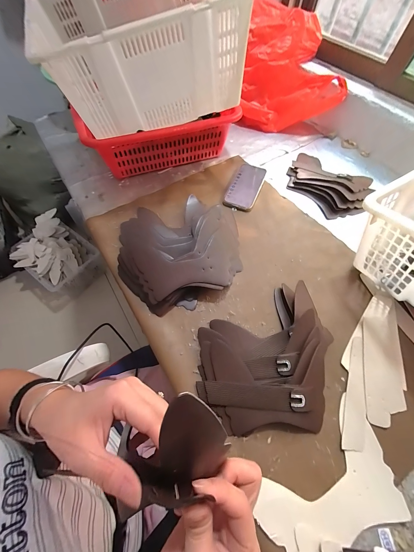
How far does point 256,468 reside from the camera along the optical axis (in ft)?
0.680

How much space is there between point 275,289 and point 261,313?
5.9 centimetres

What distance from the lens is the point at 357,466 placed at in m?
0.310

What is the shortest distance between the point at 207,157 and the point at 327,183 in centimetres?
33.0

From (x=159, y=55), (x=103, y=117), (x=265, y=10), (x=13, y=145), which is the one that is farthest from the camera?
(x=13, y=145)

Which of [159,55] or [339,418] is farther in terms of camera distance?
[159,55]

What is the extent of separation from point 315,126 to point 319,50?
0.237 metres

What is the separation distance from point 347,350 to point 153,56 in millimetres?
606

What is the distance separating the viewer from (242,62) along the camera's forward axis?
0.432 meters

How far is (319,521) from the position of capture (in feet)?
0.915

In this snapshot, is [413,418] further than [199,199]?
No

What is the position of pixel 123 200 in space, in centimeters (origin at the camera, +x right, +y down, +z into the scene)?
(-20.7, -18.8, 54.6)

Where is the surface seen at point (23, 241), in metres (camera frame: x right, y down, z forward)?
(-0.956, -0.181, 1.142)

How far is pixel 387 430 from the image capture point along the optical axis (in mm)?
331

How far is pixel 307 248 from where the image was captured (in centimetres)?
49.1

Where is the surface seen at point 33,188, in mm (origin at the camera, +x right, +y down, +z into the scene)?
(-948, -476, 1199)

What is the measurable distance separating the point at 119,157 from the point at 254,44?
550 mm

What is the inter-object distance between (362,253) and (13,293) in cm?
156.6

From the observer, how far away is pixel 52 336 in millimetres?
1314

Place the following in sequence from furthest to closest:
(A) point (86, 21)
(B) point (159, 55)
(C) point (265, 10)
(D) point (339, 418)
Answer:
(C) point (265, 10) → (A) point (86, 21) → (B) point (159, 55) → (D) point (339, 418)

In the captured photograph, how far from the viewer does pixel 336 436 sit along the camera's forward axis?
0.326 meters

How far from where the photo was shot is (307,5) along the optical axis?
670 millimetres

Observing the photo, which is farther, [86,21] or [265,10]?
[265,10]
